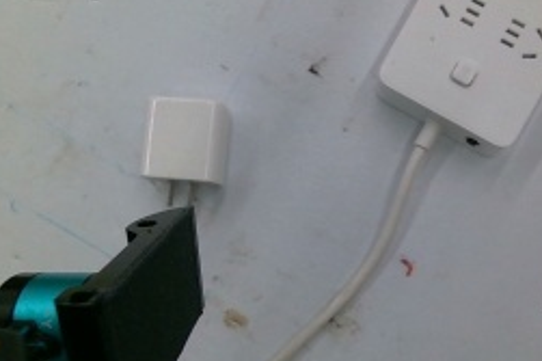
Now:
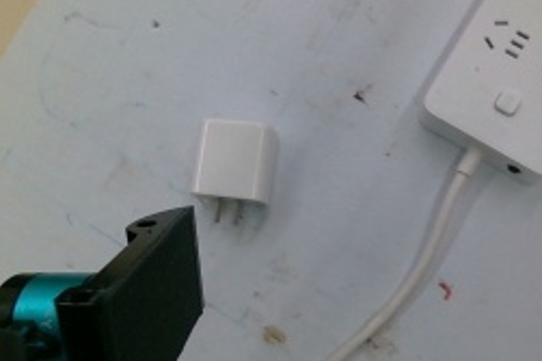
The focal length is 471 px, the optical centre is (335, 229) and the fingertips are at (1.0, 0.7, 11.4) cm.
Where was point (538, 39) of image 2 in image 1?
[494, 7]
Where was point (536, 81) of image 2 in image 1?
[492, 50]
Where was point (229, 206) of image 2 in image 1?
[182, 188]
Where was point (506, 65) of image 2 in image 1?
[461, 34]
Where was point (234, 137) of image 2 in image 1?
[184, 116]
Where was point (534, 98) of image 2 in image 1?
[491, 68]
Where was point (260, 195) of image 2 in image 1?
[213, 176]
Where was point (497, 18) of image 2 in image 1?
out of view
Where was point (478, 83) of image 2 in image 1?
[434, 53]
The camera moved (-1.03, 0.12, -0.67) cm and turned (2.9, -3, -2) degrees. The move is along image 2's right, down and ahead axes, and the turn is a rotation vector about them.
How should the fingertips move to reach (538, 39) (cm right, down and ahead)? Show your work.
Same point in image 1: (494, 7)
Lens distortion: small
With the camera's turn undone = (494, 7) rotated by (-2.9, 3, 2) degrees = (525, 38)
Parallax in x = 525 - 538 = -13 px
Pixels from centre = 525 - 335 = 190 px
Depth = (focal length · move right - pixels from centre · move ahead) / parallax = (471 · (-1.03) - 190 · (-0.67)) / (-13) = (-485.13 - (-127.3)) / (-13) = -357.83 / (-13) = 27.5 cm
Right of the camera ≈ 12.0 cm
Down from the camera ≈ -11.2 cm
Offset = (right, down, depth) - fingertips = (12.0, -11.2, 27.5) - (1.0, 0.7, 11.4) = (11.0, -11.9, 16.1) cm
Is that point where the fingertips would close? no
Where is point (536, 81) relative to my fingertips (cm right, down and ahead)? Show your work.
Same point in image 1: (492, 50)
Lens distortion: small
With the camera's turn undone = (492, 50) rotated by (-2.9, 3, 2) degrees = (523, 80)
Parallax in x = 523 - 536 = -13 px
Pixels from centre = 523 - 335 = 188 px
Depth = (focal length · move right - pixels from centre · move ahead) / parallax = (471 · (-1.03) - 188 · (-0.67)) / (-13) = (-485.13 - (-125.96)) / (-13) = -359.17 / (-13) = 27.6 cm
Right of the camera ≈ 11.9 cm
Down from the camera ≈ -8.8 cm
Offset = (right, down, depth) - fingertips = (11.9, -8.8, 27.6) - (1.0, 0.7, 11.4) = (10.9, -9.5, 16.2) cm
Is that point where the fingertips would close? no
